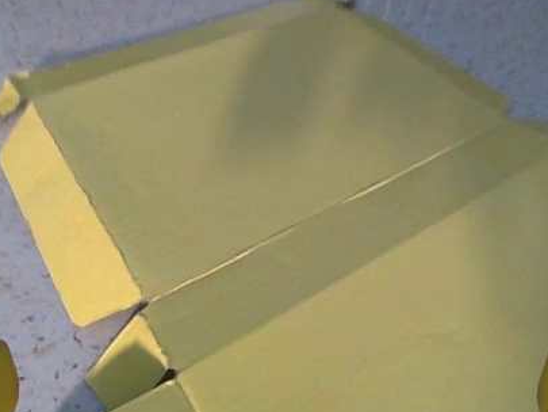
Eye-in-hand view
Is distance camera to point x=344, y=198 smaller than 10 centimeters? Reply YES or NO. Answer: NO
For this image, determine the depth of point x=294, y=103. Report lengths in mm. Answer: 259 millimeters
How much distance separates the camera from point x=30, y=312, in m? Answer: 0.192 meters
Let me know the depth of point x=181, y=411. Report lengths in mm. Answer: 152 millimeters
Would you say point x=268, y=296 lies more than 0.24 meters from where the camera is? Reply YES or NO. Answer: NO
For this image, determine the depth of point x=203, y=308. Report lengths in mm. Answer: 177 millimeters
